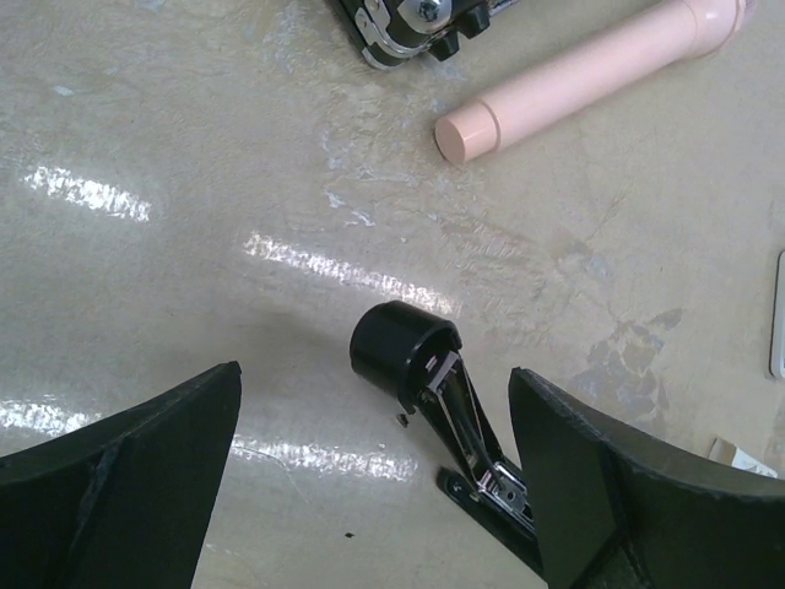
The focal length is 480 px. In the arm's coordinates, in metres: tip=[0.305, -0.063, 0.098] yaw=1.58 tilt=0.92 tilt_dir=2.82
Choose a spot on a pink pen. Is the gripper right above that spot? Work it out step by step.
Pink pen: at (680, 30)
Where the gripper would land: (308, 351)
Offset right in the picture ≈ 0.205 m
Offset up in the picture ≈ 0.182 m
Picture right, in the arm's axes = (cos(yaw), sin(yaw)) = (cos(1.58), sin(1.58)) = (-0.009, 1.000)
Picture up, in the arm's axes = (-sin(yaw), cos(yaw)) = (-1.000, -0.009)
Move = offset right * picture right + offset up * picture up = 0.205 * (-0.009, 1.000) + 0.182 * (-1.000, -0.009) = (-0.184, 0.203) m
Target = tip + move = (0.305, -0.063) + (-0.184, 0.203) = (0.121, 0.140) m
Distance to move = sqrt((-0.184)^2 + 0.203^2) = 0.274 m
Lined up (within 0.02 m)? 0.274 >= 0.02, so no
